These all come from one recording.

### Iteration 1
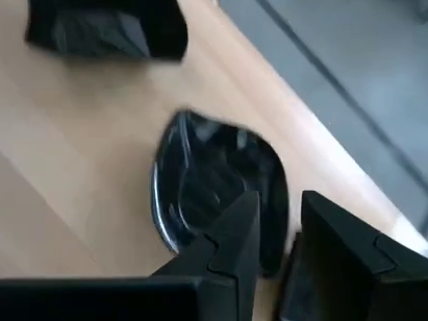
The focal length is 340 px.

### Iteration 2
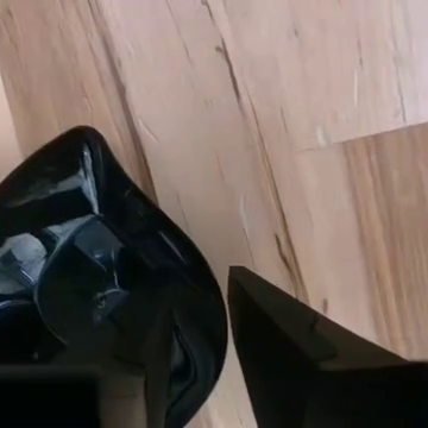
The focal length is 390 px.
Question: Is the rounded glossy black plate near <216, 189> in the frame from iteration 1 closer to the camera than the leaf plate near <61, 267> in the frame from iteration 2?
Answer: Nope.

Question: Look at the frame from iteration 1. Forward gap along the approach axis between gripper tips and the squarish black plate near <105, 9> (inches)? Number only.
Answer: 4.7

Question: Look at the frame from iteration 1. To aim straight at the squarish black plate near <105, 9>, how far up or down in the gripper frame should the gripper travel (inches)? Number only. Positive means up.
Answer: 2.4

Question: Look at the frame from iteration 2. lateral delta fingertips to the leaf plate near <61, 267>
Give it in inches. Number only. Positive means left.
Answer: 1.6

